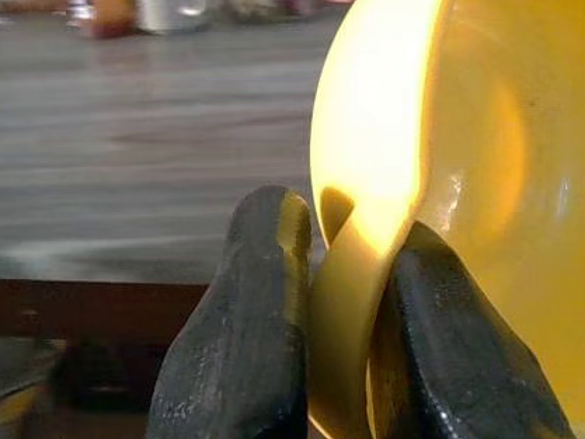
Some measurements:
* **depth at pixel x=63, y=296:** 28.3 cm
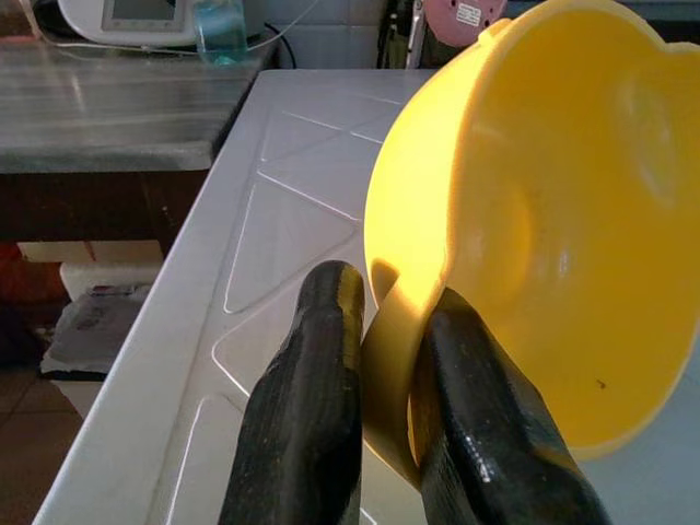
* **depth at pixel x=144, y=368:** 15.2 cm
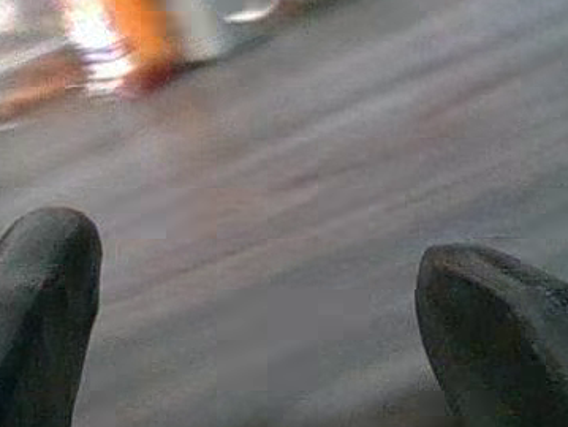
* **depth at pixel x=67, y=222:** 9.0 cm
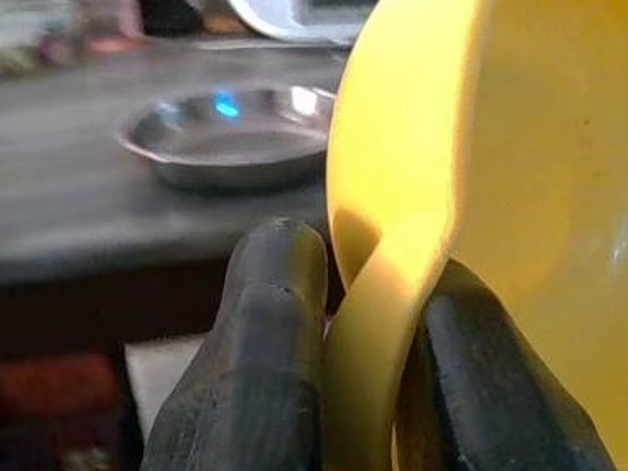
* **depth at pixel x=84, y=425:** 101.4 cm
